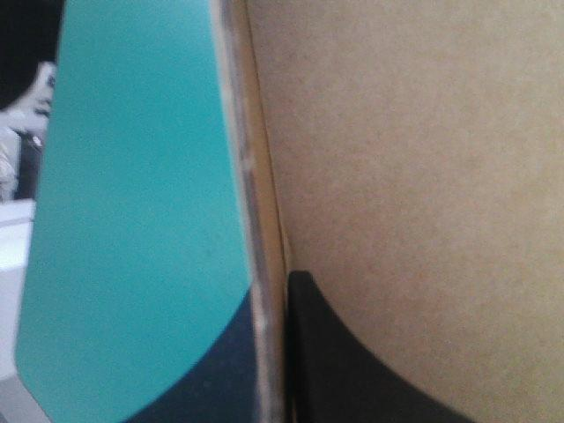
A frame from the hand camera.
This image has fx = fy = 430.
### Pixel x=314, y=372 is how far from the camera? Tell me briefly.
Looking through the camera, pixel x=314, y=372 is about 7.1cm away.

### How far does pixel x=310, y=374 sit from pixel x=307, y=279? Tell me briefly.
Pixel x=310, y=374 lies at a distance from pixel x=307, y=279 of about 4.1cm.

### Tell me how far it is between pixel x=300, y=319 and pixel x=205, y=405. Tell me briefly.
The estimated distance from pixel x=205, y=405 to pixel x=300, y=319 is 3.2cm.

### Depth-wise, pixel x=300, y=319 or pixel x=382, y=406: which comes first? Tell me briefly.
Comparing how far pixel x=300, y=319 and pixel x=382, y=406 are from the camera, the nearer is pixel x=382, y=406.

